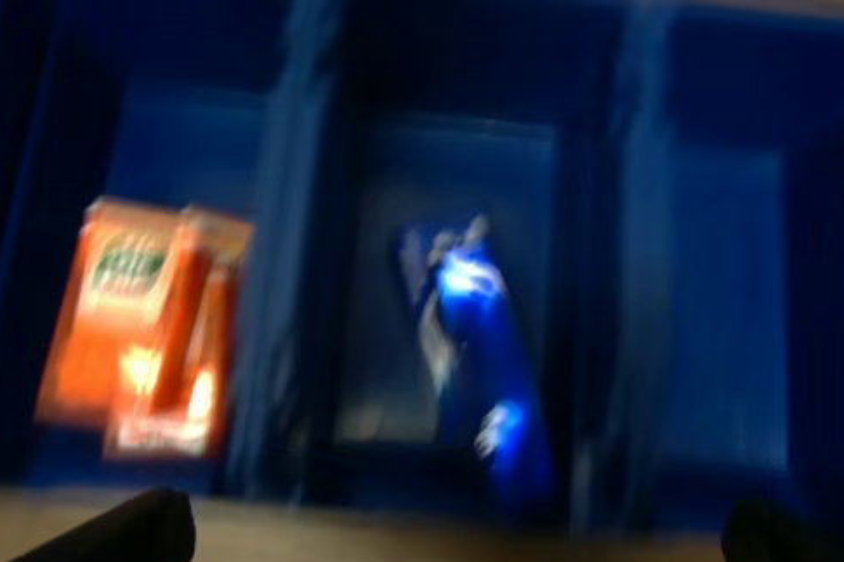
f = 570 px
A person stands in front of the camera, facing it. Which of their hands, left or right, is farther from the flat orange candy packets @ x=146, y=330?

left

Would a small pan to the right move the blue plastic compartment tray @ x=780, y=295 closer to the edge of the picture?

no

